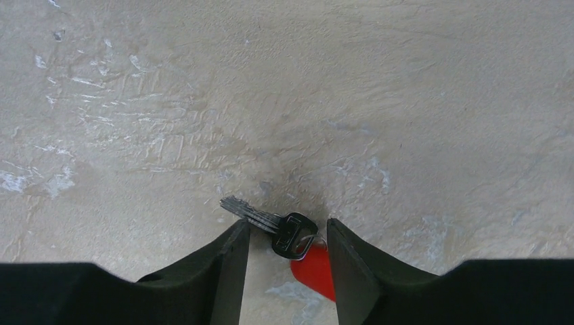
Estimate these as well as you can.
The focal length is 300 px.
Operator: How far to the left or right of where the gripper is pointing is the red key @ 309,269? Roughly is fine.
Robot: It comes to 1 centimeter to the right.
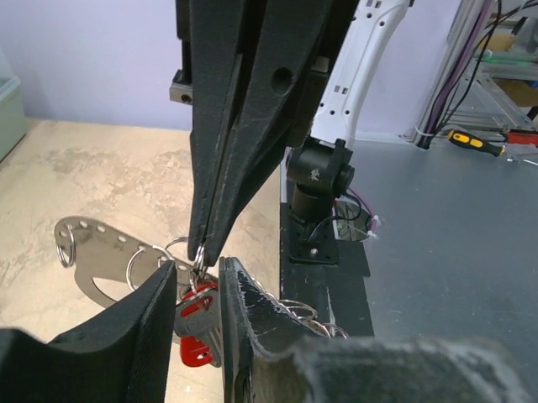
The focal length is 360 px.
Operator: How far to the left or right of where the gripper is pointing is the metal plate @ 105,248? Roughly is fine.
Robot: It comes to 5 centimeters to the left.
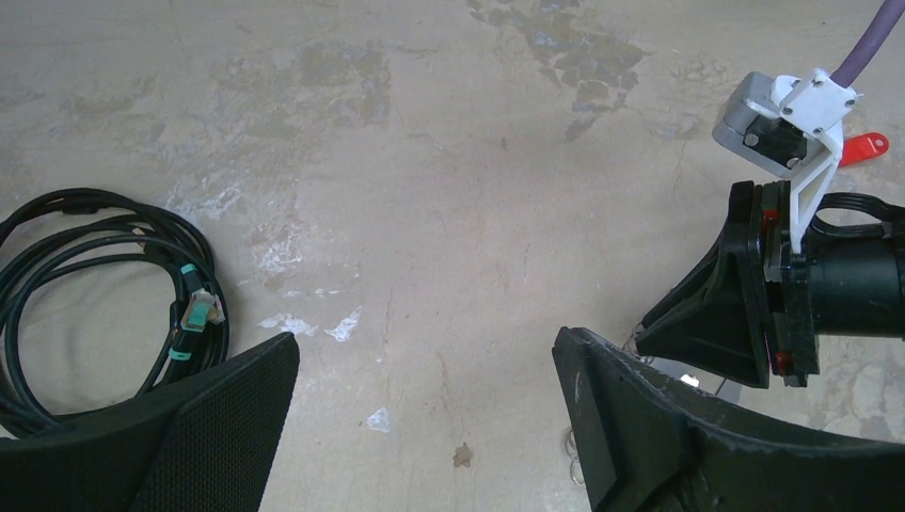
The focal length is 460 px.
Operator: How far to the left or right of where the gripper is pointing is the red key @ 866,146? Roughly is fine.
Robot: It comes to 35 centimeters to the right.
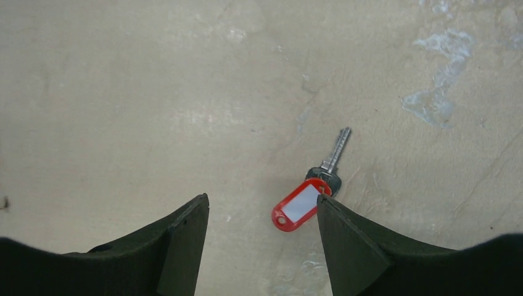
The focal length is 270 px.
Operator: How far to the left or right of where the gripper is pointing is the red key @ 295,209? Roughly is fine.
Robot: It comes to 2 centimeters to the right.
